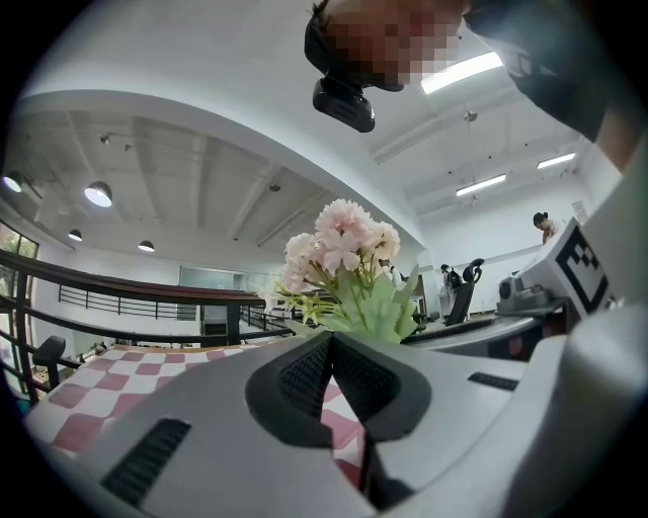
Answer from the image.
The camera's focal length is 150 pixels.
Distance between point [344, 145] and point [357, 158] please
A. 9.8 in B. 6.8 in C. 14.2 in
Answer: C
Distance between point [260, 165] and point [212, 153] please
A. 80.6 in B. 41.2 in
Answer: B
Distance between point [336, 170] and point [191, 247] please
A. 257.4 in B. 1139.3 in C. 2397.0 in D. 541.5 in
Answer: A
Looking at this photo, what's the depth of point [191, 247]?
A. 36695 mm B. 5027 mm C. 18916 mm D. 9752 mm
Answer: B
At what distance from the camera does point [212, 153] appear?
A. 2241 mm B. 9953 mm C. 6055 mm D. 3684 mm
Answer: A
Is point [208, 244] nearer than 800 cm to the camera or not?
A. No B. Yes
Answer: B
